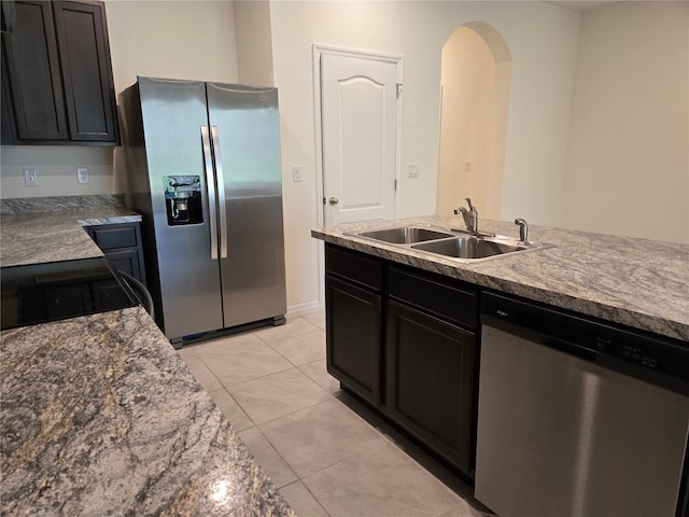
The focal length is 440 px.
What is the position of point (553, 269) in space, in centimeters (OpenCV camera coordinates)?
(70, 4, 148)

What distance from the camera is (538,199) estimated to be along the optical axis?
516 cm

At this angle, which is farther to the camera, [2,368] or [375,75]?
[375,75]

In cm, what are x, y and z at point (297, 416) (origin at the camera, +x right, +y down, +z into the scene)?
(-24, 82, 229)

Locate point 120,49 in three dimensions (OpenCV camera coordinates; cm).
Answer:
(-164, -153, 323)

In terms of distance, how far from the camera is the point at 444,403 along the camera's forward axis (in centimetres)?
173

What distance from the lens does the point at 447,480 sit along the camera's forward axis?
1.81 meters

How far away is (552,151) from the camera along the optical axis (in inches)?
202

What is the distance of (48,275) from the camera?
151 cm

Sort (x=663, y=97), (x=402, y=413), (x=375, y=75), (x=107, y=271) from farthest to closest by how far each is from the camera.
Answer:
(x=663, y=97), (x=375, y=75), (x=402, y=413), (x=107, y=271)

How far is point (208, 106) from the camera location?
2936 mm

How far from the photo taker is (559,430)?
1319 millimetres

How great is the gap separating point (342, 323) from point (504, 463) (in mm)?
1030

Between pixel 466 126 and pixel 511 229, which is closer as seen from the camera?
pixel 511 229

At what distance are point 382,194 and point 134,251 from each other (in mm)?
2095

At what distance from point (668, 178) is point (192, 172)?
4.55 meters

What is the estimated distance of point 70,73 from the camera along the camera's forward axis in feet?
9.38

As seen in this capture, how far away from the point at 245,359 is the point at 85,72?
2.15 meters

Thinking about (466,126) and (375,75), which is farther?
(466,126)

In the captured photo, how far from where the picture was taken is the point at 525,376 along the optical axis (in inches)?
54.9

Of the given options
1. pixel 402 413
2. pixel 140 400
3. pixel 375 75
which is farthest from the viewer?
pixel 375 75

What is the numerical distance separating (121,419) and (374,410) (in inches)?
70.6

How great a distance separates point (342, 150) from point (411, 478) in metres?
2.62
